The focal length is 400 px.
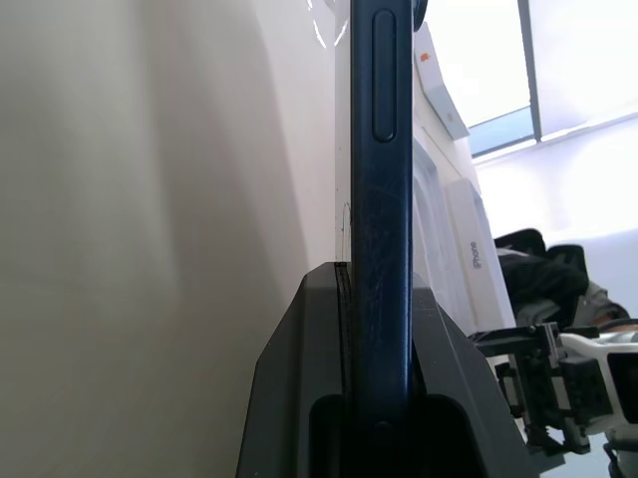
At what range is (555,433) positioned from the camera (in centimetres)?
24.4

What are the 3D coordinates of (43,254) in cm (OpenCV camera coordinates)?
(-5.2, 0.2, 7.4)

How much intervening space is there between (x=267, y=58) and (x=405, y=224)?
0.439 ft

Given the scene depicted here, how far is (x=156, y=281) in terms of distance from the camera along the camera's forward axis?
93 mm

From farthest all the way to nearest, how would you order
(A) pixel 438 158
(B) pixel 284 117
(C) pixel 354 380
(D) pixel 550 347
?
(A) pixel 438 158 > (D) pixel 550 347 > (B) pixel 284 117 > (C) pixel 354 380

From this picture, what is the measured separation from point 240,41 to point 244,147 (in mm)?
48

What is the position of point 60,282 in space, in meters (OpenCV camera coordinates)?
(-0.049, 0.008, 0.075)

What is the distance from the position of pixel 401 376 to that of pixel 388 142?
0.121 feet

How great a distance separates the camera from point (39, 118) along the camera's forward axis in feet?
0.259

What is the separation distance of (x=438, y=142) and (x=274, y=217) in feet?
1.317

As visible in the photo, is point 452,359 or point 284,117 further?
point 284,117

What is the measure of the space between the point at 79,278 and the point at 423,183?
31.3cm

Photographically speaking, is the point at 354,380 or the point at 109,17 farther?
the point at 109,17

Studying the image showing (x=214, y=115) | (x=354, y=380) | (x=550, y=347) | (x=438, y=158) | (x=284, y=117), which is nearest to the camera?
(x=354, y=380)

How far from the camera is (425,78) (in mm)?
479

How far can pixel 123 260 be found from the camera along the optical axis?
0.087m

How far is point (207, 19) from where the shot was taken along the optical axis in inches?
5.41

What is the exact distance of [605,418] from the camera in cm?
22.7

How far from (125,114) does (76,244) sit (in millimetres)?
37

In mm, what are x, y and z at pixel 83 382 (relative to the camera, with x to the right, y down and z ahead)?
(-44, 27, 74)

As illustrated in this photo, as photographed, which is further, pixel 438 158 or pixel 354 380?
pixel 438 158

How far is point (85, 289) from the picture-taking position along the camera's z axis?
0.079 m

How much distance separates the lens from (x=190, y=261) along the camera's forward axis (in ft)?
0.340
